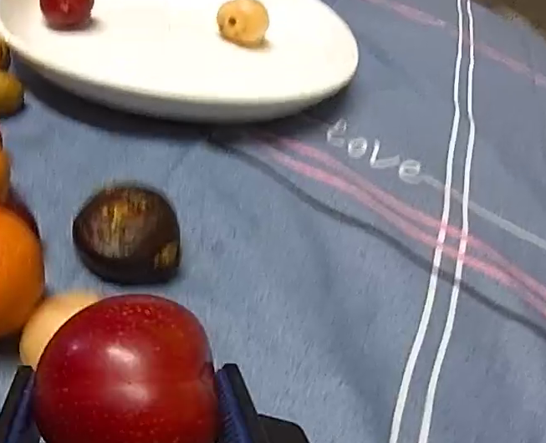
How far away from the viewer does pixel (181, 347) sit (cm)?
about 9.7 centimeters
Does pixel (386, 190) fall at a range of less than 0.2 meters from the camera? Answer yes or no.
no
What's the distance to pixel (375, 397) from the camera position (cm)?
about 19.6 centimeters
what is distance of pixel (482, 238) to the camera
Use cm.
about 28.2 centimeters
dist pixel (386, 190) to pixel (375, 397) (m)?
about 0.130 meters
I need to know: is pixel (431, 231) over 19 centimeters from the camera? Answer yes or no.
yes
